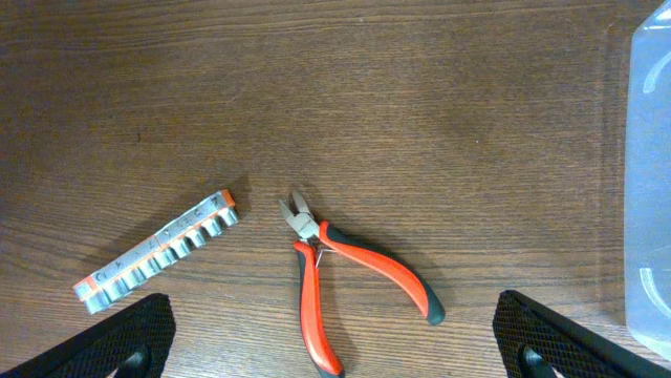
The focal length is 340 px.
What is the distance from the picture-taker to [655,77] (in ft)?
0.587

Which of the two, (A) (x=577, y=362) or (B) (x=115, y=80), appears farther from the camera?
(B) (x=115, y=80)

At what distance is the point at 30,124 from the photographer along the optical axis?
26.7 centimetres

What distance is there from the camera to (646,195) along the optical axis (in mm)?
173

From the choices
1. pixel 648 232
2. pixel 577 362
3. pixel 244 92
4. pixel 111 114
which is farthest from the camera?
pixel 111 114

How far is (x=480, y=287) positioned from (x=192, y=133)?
0.206 meters

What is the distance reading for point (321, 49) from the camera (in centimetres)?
22.2

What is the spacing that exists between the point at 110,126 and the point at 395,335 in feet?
0.806

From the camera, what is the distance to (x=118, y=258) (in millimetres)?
214

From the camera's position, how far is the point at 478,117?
196 mm

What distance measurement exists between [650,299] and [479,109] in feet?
0.419

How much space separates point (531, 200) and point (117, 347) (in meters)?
0.192

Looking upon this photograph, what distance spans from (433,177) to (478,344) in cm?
9.3

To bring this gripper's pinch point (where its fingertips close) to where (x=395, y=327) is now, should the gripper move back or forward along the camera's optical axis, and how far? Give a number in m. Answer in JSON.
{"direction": "forward", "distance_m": 0.096}

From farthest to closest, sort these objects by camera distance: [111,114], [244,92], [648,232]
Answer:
1. [111,114]
2. [244,92]
3. [648,232]

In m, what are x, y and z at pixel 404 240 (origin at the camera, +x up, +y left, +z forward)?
(-0.029, -0.039, 0.196)

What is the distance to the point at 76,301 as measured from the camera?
9.36 inches

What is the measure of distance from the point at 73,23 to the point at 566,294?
39.2 cm

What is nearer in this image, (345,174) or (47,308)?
(345,174)

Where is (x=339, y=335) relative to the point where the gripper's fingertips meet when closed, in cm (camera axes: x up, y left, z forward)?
(-5.0, -0.2, 10.2)

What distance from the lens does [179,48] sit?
0.246 meters

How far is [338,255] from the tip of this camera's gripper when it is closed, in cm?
10.8

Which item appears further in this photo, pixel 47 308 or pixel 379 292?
pixel 47 308

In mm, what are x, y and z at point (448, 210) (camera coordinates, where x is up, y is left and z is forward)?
(-11, -63, 193)

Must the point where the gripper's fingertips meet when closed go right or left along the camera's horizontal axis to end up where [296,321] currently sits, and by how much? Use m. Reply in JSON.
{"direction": "left", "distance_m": 0.023}

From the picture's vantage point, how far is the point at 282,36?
0.752 feet

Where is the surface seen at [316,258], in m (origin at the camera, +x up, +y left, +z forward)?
(-0.040, 0.012, 0.198)
